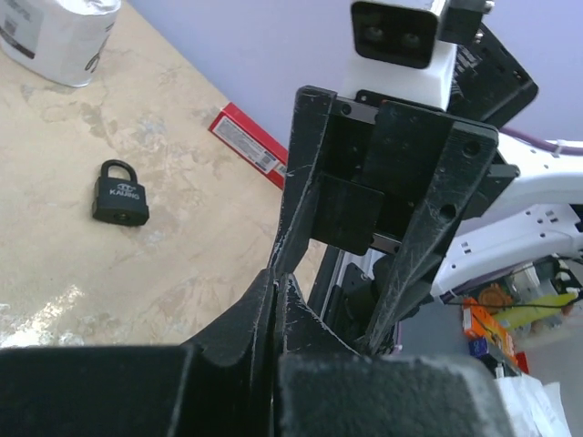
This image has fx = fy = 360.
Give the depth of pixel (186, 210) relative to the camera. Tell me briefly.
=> It's about 48.1 cm away.
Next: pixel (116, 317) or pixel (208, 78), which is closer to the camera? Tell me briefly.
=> Pixel (116, 317).
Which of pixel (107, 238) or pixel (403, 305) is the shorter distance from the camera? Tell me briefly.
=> Pixel (403, 305) sits closer.
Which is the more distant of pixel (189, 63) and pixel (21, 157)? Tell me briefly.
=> Pixel (189, 63) is the more distant one.
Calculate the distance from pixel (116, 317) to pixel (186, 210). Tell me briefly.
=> approx 17.5 cm
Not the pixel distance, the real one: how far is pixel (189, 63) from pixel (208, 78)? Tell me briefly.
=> About 6.3 cm apart.
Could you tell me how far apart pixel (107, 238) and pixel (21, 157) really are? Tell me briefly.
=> That's roughly 12.2 cm.
